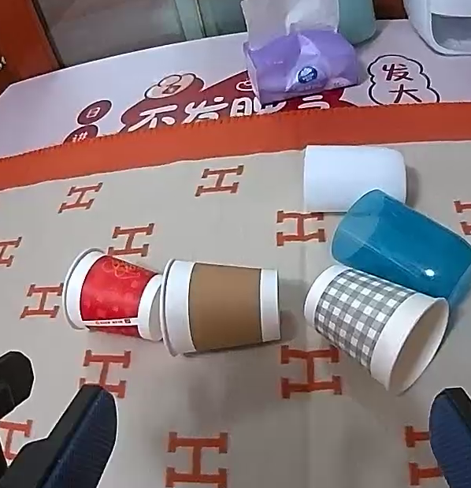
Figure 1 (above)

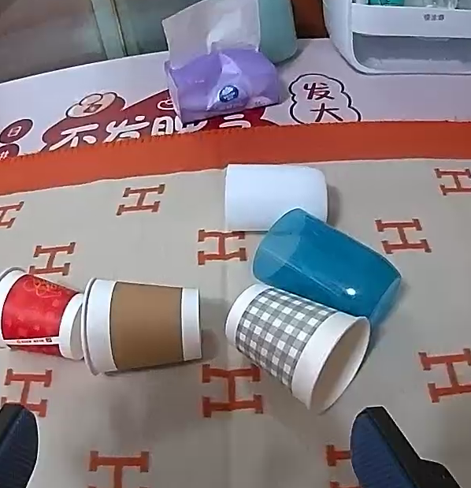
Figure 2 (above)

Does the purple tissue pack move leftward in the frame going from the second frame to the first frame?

no

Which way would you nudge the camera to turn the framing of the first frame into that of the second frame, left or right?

right

